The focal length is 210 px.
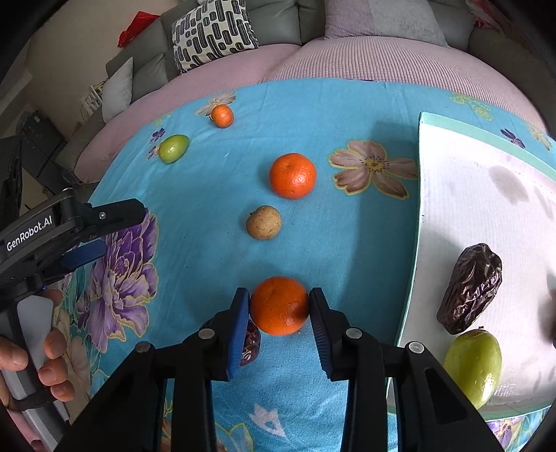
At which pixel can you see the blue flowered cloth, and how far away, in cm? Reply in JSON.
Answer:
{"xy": [215, 194], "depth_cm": 20.8}

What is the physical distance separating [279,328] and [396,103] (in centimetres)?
28.2

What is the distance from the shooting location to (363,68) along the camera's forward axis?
27.9 cm

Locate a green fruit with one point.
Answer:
[474, 368]

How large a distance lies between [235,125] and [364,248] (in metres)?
0.244

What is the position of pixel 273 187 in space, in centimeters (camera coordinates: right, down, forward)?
(-0.3, -4.2, 17.1)

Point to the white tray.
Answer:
(462,194)

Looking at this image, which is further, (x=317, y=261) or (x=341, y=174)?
(x=341, y=174)

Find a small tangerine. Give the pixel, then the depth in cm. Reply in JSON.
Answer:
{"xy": [222, 115], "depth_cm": 25.7}

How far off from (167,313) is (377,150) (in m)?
0.245

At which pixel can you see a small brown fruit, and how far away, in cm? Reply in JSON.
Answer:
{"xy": [263, 222], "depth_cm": 15.1}

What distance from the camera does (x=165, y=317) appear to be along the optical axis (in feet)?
0.520

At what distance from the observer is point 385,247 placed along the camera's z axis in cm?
13.4

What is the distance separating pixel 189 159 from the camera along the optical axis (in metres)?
0.261

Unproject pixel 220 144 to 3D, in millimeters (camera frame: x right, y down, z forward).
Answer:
(-73, -123, 252)

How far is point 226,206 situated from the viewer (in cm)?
19.5

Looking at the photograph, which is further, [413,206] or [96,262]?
[96,262]

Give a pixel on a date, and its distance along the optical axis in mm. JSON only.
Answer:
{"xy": [251, 342], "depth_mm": 117}

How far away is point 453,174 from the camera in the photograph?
0.134 metres

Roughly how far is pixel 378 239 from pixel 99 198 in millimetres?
472

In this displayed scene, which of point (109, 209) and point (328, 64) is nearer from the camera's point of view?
point (109, 209)

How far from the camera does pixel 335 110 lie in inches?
8.66

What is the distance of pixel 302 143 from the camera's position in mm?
208
